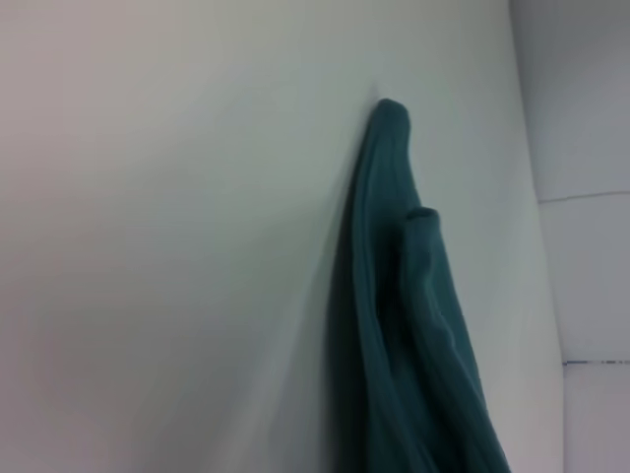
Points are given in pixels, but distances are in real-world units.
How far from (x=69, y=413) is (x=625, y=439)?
1.125 metres

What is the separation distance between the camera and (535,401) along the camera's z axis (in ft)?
2.437

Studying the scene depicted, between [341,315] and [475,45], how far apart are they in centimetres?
42.0

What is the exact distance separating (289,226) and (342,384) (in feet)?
0.213

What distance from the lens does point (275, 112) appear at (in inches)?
7.59

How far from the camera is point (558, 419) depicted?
1003mm

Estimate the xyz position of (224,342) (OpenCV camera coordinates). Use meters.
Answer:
(-0.022, 0.027, 0.157)

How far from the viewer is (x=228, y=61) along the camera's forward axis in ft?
0.558

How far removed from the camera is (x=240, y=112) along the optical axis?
0.174 m

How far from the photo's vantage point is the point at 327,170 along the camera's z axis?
227mm

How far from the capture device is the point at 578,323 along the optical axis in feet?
3.647

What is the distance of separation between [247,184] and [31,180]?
0.074 metres

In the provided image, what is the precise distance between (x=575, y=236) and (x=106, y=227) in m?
1.003

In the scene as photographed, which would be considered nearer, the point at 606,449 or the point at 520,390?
the point at 520,390

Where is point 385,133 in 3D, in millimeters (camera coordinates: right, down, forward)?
(34, -47, 266)

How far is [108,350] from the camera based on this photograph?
0.121 m

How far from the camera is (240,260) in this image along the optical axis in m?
0.167

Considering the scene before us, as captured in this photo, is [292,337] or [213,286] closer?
[213,286]

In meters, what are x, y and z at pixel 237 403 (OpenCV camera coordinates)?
(-0.019, 0.043, 0.160)

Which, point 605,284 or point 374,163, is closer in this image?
point 374,163

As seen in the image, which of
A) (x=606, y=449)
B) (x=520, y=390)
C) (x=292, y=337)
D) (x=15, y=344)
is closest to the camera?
(x=15, y=344)

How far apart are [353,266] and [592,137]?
31.23 inches

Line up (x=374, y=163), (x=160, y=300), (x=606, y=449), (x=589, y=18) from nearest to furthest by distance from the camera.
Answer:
(x=160, y=300) < (x=374, y=163) < (x=589, y=18) < (x=606, y=449)
